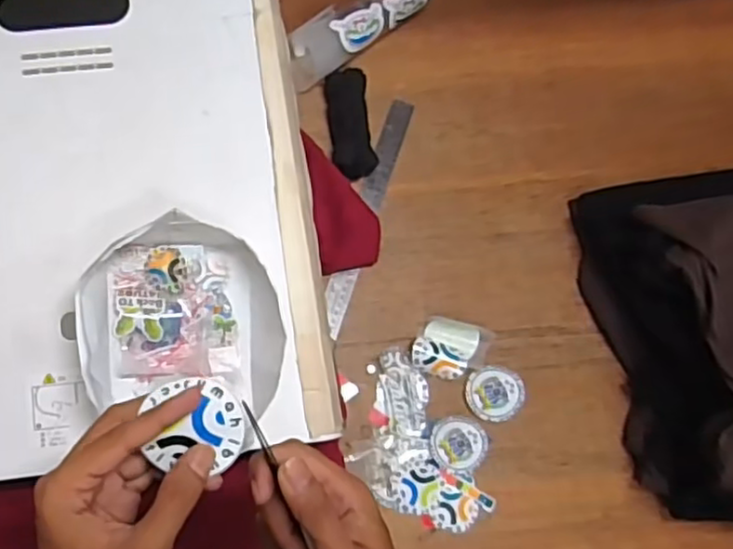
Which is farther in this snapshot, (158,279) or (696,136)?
(696,136)

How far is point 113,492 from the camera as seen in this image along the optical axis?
0.357 m

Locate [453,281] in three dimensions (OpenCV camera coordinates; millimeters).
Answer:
(88, 12, 810)

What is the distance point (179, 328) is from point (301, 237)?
5.49 inches

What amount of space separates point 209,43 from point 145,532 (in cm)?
46.0

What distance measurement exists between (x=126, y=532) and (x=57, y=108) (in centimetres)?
41.4

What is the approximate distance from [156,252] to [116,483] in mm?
240

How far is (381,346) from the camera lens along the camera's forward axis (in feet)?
2.527

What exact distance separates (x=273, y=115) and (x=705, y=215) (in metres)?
0.460

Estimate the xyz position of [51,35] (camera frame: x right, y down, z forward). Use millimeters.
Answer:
(-292, -221, 595)

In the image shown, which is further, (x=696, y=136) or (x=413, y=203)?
(x=696, y=136)

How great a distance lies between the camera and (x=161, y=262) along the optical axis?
54.8 centimetres

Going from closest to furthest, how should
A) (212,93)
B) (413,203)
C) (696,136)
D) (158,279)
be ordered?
(158,279) → (212,93) → (413,203) → (696,136)

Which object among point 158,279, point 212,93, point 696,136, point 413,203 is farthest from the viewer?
point 696,136

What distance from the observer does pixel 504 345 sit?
2.662 feet

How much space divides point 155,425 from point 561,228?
63.5cm

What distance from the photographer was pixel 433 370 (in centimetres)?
76.5

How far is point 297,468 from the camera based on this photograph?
36.8 cm

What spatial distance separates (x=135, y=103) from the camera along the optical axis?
593 mm

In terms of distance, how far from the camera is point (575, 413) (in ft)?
2.665

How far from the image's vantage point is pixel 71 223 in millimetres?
550

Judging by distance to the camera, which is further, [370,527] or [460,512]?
[460,512]

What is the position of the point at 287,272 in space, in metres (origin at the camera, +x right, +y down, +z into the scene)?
(-0.073, 0.000, 0.592)
